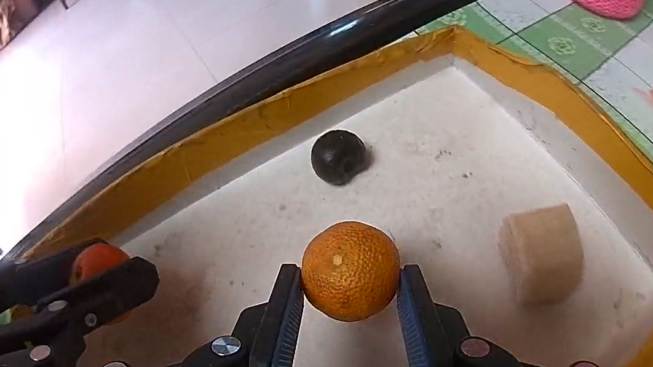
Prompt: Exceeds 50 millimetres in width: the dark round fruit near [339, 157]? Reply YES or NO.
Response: NO

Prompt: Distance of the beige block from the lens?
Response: about 119 millimetres

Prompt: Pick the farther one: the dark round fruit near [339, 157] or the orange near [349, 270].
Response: the dark round fruit

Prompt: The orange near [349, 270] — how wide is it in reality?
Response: about 29 millimetres

